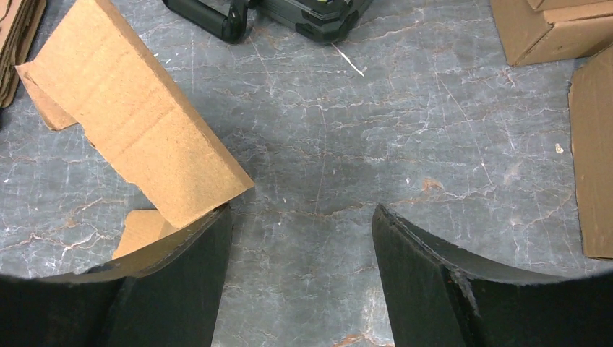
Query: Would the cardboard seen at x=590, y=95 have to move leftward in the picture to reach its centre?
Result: yes
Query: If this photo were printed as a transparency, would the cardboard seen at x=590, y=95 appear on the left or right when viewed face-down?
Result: left
